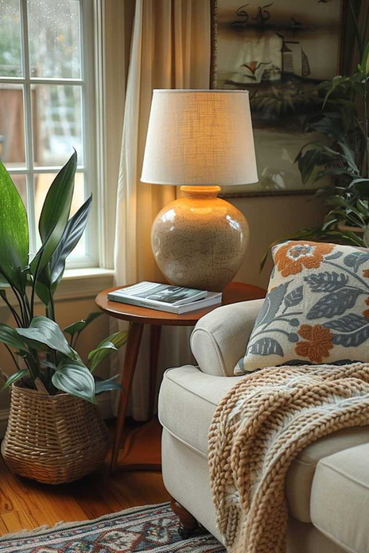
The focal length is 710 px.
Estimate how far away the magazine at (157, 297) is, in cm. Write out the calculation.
Endpoints: (114, 290), (216, 306)
Actual span ≈ 35.2 cm
Span in the image = √((216 − 114)² + (306 − 290)²) = 103 px
Depth = focal length × actual span / span in the image = 710 × 35.2 / 103 = 242.6 cm
